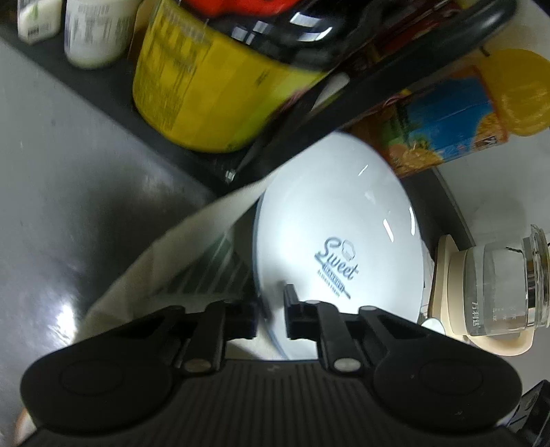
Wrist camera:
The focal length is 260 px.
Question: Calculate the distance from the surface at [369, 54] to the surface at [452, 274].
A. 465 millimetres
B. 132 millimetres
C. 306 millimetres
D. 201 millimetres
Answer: C.

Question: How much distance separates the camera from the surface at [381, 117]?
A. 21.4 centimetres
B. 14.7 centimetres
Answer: A.

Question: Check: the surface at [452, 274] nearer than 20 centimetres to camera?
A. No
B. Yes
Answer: A.

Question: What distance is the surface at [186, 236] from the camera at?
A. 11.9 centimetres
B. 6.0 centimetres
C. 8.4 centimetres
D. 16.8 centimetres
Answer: A.

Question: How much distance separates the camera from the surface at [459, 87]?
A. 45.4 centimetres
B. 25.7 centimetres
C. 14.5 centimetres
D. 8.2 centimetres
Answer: C.

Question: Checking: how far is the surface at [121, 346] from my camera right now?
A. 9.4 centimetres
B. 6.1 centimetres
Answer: B.

